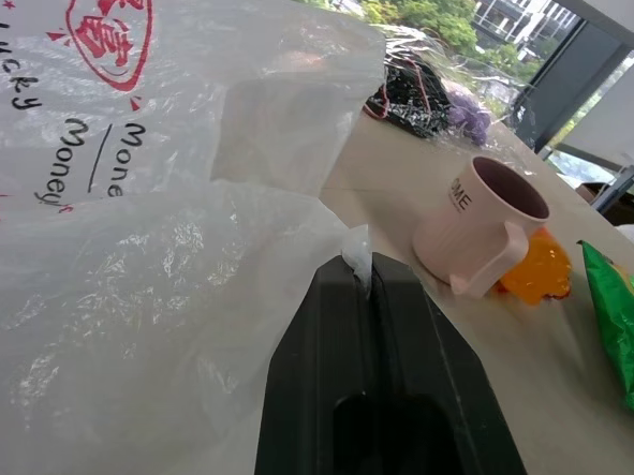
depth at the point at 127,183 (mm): 177
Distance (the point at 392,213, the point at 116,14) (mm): 288
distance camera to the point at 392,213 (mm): 411
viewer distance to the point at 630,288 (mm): 387
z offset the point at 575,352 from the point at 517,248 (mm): 60
